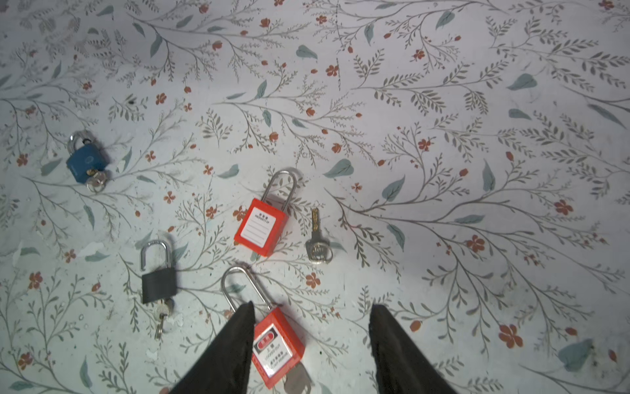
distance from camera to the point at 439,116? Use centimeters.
It's 25.1 cm away.
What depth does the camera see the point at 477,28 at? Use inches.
Its depth is about 10.7 in.
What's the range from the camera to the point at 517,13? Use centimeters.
That's 27.2 cm.
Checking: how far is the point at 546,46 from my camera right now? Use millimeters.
257 mm, roughly.
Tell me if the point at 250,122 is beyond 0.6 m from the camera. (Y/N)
N
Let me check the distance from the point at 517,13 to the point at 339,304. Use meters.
Approximately 0.387 m.
